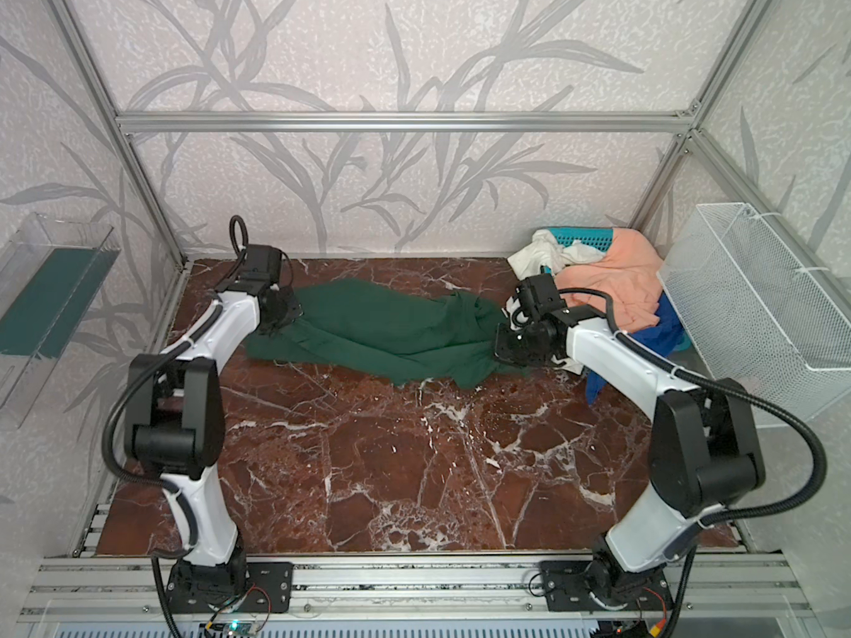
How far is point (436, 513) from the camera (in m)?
0.83
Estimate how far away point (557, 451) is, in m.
0.91
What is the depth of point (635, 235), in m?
1.15
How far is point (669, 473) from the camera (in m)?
0.49
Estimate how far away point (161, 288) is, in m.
1.21
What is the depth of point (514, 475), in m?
0.88
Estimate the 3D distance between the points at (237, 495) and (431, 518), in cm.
35.6
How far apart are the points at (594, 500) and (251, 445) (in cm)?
65.3
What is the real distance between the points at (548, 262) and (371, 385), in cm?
49.9
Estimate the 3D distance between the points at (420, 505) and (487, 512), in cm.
11.9
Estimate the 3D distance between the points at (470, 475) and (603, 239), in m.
0.69
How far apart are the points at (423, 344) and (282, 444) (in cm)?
37.2
